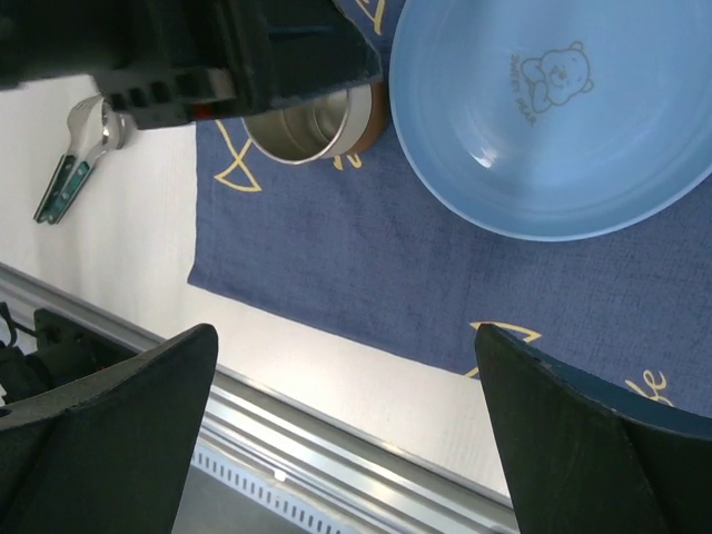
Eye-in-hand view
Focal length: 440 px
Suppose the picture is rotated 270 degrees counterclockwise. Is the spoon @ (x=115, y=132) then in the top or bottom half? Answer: top
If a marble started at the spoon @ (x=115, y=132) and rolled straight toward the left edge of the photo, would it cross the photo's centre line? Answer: no
